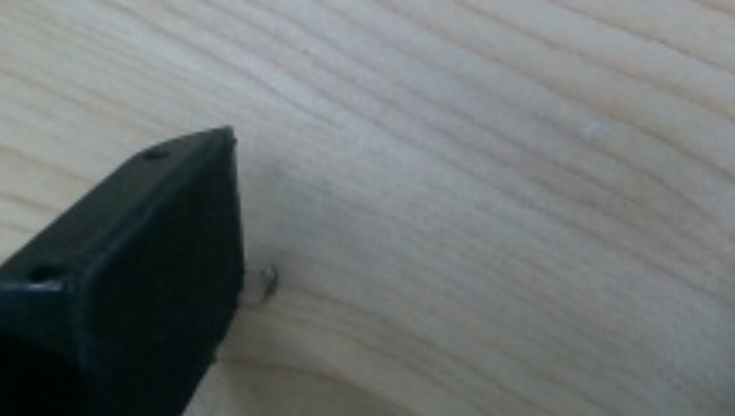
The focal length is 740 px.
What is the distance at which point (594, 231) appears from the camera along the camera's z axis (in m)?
0.103

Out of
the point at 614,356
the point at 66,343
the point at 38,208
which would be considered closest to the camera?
the point at 66,343

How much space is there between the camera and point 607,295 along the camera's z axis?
3.92 inches

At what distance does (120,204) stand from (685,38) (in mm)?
88

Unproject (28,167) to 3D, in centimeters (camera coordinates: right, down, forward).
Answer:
(-5.1, -0.7, 11.9)

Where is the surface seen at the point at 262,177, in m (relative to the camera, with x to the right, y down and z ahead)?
(-0.015, -0.005, 0.113)

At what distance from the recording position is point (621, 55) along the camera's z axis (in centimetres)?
11.3

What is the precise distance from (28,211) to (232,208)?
4.2cm

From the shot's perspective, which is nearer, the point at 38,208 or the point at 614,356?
the point at 614,356

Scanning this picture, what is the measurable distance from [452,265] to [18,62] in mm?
80

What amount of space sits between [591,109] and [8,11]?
100 millimetres

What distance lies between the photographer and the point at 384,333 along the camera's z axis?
0.102 m

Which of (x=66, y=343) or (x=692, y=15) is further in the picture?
(x=692, y=15)

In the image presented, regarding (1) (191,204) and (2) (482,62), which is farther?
(2) (482,62)

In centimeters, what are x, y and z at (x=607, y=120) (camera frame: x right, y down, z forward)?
(3.7, -1.3, 10.9)

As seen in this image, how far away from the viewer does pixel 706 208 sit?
4.01 inches

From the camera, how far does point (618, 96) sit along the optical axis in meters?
0.111

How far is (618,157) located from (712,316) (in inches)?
1.04

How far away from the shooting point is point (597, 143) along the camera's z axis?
0.108m

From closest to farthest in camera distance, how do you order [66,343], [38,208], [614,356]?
[66,343], [614,356], [38,208]

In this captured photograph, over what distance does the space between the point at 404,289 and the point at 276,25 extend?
1.99 inches

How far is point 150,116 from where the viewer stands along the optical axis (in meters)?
0.120

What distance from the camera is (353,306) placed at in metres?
0.104
